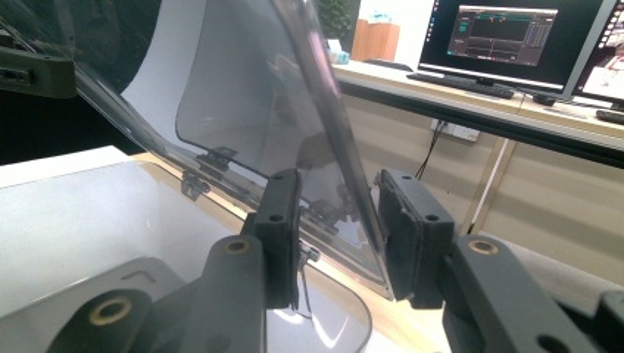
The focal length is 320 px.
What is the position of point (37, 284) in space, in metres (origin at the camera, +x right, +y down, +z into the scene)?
(-0.211, 0.084, 0.245)

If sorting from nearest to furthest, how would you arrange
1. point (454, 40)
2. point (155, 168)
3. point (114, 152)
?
1. point (155, 168)
2. point (114, 152)
3. point (454, 40)

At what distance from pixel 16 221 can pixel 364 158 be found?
1.335 m

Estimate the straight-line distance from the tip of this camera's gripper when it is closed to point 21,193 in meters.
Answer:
0.230

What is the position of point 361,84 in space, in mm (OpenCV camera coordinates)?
(160, -293, 1027)

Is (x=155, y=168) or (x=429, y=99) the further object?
(x=429, y=99)

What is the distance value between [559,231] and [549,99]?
1.676ft

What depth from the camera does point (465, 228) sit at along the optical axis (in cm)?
130.8

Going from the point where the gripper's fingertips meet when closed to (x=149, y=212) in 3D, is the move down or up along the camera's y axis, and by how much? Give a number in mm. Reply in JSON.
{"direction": "down", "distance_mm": 26}

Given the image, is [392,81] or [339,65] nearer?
[392,81]

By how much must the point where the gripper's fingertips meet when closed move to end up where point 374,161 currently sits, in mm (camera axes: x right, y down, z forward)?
(275, -73, 1329)

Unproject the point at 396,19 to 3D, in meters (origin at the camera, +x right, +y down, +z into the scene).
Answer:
(0.932, -1.710, 3.485)

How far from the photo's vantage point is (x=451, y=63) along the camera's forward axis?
147.7 centimetres

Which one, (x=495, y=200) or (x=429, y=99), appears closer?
(x=429, y=99)

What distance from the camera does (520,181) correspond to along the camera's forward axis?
1.145m

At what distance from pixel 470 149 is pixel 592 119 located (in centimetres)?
36.7

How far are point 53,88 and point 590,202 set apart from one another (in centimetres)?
137.1

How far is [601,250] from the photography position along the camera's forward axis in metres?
1.060

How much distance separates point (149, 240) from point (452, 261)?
29.6 centimetres

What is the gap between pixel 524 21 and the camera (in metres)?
1.269

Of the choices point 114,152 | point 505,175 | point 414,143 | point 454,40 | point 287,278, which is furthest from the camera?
point 454,40

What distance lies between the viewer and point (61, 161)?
17.77 inches

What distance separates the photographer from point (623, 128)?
95.1 centimetres

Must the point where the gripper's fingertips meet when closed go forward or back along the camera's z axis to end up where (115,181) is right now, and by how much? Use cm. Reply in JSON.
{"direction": "forward", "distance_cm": 14.5}

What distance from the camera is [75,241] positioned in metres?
0.253

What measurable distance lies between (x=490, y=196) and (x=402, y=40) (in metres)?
2.797

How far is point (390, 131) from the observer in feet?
4.441
